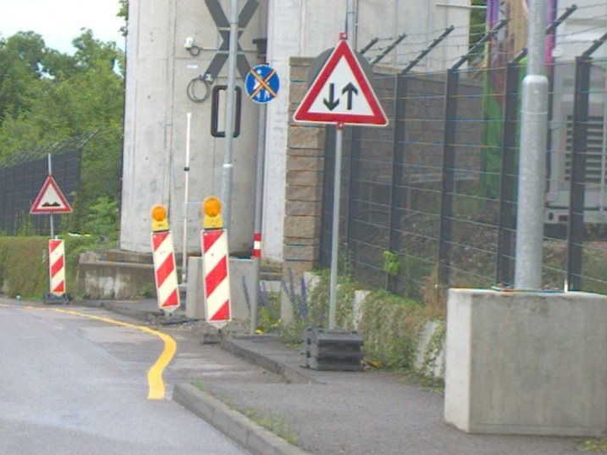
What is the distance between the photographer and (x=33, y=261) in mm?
77222

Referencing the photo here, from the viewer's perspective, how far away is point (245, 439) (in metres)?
18.1

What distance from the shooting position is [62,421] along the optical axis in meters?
20.3

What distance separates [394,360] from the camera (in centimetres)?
2646

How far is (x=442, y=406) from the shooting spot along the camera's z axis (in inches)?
840

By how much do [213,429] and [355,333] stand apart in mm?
7993

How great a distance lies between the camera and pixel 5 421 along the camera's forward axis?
66.2 feet

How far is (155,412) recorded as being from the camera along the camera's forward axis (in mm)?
21474

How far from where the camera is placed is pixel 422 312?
25622mm

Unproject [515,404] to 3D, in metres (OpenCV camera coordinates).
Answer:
(1.26, 1.05, 17.32)

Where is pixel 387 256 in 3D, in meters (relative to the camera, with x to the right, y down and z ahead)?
(0.82, 0.28, 28.43)

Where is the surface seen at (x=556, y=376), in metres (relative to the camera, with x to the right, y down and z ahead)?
(1.51, 0.89, 17.33)

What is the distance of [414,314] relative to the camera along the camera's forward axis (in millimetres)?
25784
